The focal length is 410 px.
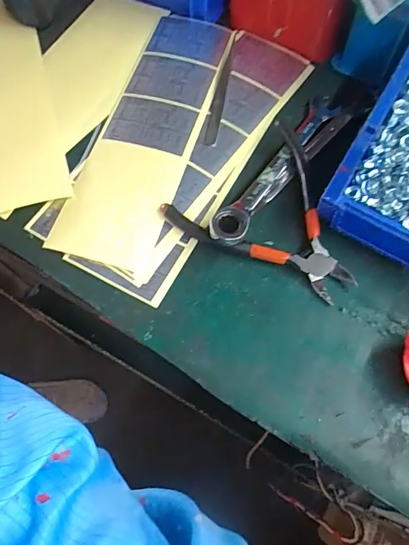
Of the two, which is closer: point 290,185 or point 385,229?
point 385,229

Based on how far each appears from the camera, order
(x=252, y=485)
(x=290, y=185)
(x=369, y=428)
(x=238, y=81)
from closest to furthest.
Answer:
(x=369, y=428) < (x=290, y=185) < (x=238, y=81) < (x=252, y=485)

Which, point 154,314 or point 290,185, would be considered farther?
point 290,185

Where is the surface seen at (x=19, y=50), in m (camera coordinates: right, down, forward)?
(-0.184, -0.221, 0.409)

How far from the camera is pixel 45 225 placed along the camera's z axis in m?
0.334

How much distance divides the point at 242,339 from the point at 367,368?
0.090 meters

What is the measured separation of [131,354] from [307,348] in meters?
0.597

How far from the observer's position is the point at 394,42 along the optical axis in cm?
34.3

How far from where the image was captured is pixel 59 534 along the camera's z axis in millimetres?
183

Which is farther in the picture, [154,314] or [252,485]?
[252,485]

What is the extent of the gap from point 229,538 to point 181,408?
37.40 inches

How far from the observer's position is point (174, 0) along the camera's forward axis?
1.354 ft

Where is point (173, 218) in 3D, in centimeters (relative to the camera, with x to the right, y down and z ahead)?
(-2.5, -4.3, 32.8)

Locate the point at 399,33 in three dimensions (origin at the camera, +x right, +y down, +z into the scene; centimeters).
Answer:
(15.9, -19.5, 33.6)

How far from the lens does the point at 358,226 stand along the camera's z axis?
0.987ft

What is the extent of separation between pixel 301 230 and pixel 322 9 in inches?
8.19

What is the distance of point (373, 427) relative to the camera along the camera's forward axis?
0.271 metres

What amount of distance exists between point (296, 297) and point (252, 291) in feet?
0.110

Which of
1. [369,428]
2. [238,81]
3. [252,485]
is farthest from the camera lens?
[252,485]

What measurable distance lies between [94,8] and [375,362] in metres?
0.437

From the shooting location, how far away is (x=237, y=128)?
0.366m

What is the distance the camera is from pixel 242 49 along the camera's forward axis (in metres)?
0.409

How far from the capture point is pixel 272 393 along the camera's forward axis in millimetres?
279
